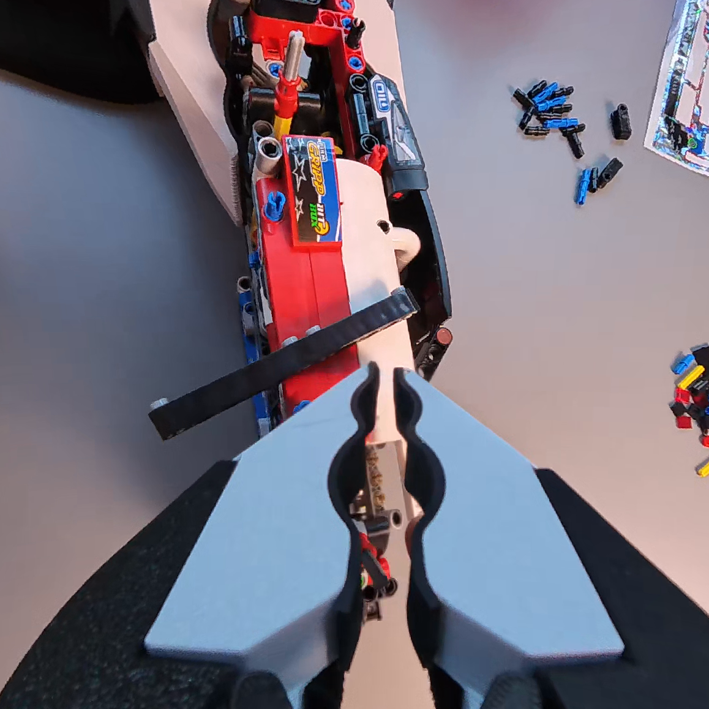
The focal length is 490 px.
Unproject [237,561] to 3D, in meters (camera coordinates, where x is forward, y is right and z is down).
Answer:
(0.074, -0.018, 0.032)

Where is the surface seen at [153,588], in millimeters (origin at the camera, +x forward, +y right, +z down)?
(70, -29, 34)

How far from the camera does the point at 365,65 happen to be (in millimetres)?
199

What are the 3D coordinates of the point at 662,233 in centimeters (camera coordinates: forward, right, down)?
(33.7, 21.4, -8.0)

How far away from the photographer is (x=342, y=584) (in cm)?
6.9

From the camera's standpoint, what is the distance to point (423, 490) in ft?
0.331

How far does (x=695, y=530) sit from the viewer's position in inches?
10.98

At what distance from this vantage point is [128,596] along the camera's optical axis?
69 mm

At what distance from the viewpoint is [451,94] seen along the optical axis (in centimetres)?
34.0

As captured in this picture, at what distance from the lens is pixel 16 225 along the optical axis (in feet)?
0.897

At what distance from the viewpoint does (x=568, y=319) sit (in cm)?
30.7

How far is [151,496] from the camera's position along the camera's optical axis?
0.800 ft
